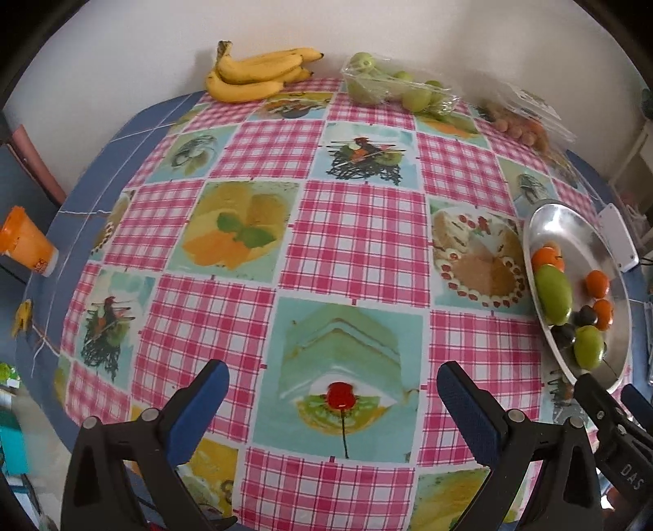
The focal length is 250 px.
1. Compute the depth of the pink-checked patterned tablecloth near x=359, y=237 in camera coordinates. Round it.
about 22cm
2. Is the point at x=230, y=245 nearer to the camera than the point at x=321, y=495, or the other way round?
the point at x=321, y=495
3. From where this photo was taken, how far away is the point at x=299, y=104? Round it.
about 31cm
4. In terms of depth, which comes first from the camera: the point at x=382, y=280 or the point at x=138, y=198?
the point at x=382, y=280
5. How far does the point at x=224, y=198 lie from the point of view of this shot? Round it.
about 24cm
